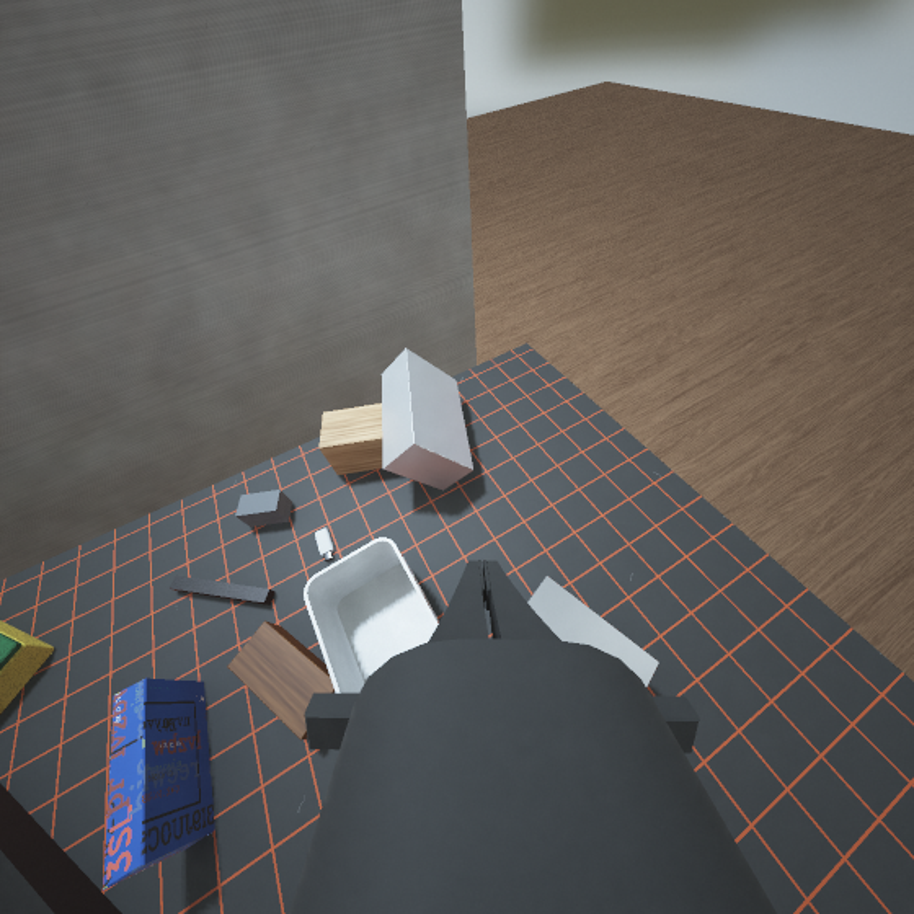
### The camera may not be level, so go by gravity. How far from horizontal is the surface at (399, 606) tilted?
About 0 deg.

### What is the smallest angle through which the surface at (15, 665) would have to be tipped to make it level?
About 89 deg.

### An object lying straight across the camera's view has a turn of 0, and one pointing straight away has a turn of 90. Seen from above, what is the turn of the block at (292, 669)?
About 32 deg.

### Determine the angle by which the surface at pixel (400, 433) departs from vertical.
About 49 deg.

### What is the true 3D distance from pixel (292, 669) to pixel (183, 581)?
About 15.4 centimetres.

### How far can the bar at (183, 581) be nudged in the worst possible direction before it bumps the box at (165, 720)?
About 6.4 centimetres.

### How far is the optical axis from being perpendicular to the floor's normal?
About 55 deg.

